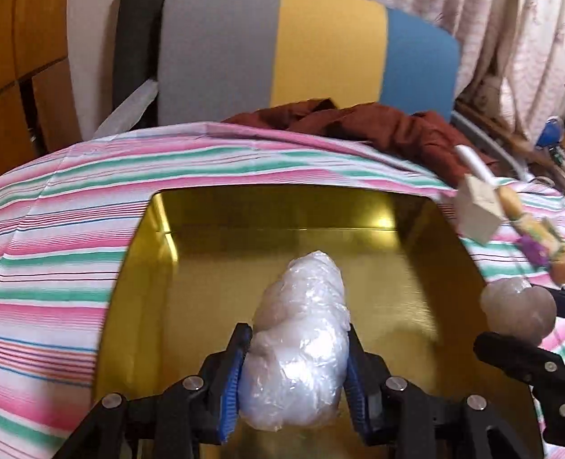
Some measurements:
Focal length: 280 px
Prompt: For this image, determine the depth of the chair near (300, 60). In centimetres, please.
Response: 77

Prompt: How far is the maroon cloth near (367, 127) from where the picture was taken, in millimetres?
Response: 430

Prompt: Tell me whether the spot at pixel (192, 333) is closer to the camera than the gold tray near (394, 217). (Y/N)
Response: Y

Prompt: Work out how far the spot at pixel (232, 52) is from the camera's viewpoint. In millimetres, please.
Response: 733

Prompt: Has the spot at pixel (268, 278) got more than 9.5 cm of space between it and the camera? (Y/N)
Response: Y

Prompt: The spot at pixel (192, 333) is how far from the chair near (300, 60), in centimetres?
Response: 86

